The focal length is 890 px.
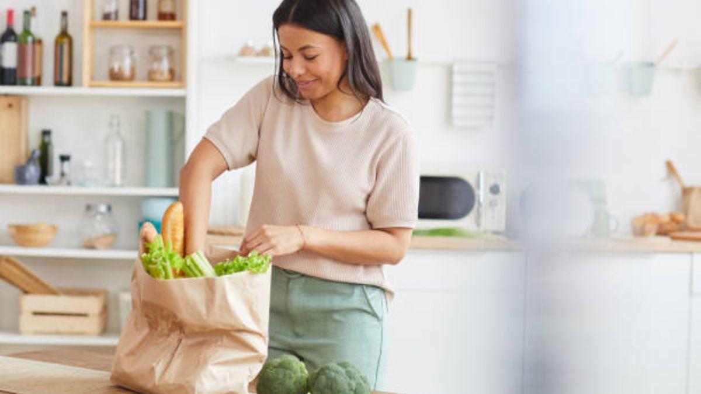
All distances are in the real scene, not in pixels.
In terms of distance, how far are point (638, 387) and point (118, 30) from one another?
385 centimetres

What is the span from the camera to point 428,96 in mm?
4074

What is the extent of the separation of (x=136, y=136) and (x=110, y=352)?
0.98 m

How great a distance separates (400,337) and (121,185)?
143cm

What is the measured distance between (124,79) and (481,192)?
5.31ft

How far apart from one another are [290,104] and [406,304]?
6.65 feet

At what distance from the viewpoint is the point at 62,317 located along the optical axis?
12.3 ft

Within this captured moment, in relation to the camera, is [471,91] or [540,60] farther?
[471,91]

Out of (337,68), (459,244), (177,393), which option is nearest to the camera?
(177,393)

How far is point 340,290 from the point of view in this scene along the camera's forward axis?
1.60 m

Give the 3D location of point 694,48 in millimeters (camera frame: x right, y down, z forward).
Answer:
(1493, -643, 3848)

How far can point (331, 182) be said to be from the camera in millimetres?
1604

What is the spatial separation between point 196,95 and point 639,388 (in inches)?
147

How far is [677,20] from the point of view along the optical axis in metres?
0.57

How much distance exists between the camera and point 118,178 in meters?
3.95

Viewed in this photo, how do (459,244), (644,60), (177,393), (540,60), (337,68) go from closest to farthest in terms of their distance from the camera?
(540,60)
(644,60)
(177,393)
(337,68)
(459,244)

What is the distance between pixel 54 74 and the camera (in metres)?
3.92

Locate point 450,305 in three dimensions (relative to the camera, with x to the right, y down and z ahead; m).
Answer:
(0.40, 0.43, 3.55)

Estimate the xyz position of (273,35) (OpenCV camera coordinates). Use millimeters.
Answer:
(-150, -317, 1738)

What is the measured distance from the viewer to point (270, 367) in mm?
1223

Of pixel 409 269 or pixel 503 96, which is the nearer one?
pixel 503 96

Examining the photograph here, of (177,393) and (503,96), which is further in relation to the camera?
(177,393)

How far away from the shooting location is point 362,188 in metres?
1.61
